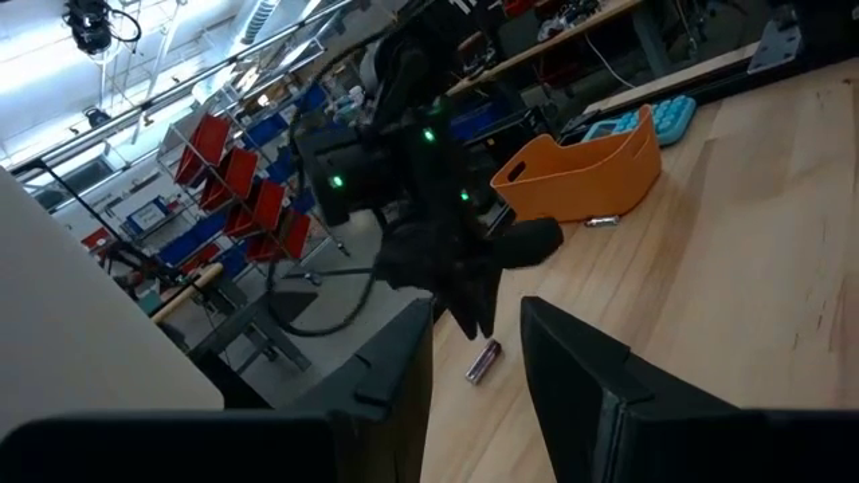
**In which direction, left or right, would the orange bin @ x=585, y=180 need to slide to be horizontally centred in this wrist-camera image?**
left

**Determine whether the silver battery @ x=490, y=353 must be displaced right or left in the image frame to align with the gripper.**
left

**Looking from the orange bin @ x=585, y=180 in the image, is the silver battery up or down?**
down

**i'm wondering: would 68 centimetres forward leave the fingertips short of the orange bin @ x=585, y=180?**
no

